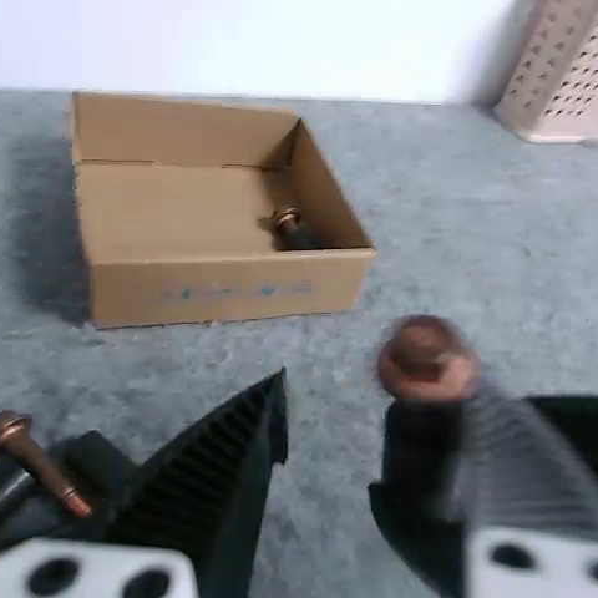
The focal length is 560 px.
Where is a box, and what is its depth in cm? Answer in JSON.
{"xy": [181, 181], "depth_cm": 36.8}
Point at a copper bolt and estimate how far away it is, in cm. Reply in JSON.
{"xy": [427, 364], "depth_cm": 11.2}
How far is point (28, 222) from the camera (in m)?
0.313
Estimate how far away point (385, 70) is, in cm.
56.6
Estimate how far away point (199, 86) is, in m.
0.497
